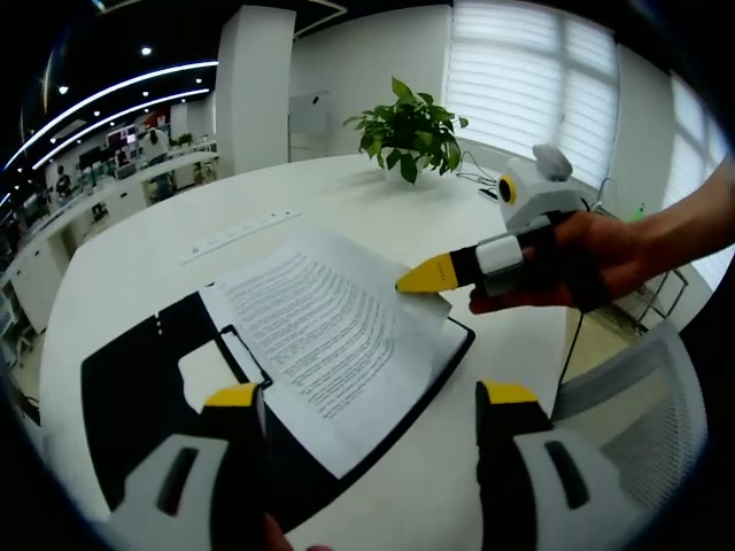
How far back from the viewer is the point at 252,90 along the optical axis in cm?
181.6

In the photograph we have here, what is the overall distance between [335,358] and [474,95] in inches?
99.33

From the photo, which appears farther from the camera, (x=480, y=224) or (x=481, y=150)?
(x=481, y=150)

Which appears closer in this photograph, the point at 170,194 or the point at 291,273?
the point at 291,273

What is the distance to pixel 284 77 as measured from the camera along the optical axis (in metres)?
1.995

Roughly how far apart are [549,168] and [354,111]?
3.022 meters

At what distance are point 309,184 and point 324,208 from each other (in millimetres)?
235

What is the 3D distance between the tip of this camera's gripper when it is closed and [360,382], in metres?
0.104

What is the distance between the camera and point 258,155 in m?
2.393

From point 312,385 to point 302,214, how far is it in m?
0.423

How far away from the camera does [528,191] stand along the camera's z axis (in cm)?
15.7

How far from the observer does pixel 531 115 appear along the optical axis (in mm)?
1443

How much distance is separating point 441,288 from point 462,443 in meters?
0.145

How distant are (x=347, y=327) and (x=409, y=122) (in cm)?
72.9

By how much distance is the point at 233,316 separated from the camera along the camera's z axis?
26.0 cm

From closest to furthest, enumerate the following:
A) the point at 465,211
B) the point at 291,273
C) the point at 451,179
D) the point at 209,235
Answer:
1. the point at 291,273
2. the point at 209,235
3. the point at 465,211
4. the point at 451,179

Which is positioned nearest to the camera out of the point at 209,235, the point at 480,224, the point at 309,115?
the point at 209,235

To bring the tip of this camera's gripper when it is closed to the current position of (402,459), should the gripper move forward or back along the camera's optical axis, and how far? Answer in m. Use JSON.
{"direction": "forward", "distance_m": 0.042}

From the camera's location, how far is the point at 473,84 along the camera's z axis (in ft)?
5.278

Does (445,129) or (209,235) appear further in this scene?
(445,129)

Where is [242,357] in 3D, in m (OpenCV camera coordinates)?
(-0.132, 0.086, 0.217)

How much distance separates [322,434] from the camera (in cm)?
16.6

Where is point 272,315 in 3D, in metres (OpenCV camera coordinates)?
(-0.115, 0.047, 0.269)

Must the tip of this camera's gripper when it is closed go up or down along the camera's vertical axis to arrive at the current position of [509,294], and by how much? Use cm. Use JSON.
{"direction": "up", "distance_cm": 4.3}

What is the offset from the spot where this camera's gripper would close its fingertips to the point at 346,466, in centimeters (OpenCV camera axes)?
(-2.2, 9.2, 3.0)

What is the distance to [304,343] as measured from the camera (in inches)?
9.47

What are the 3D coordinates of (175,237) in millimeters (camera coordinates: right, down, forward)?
(-457, -90, 427)
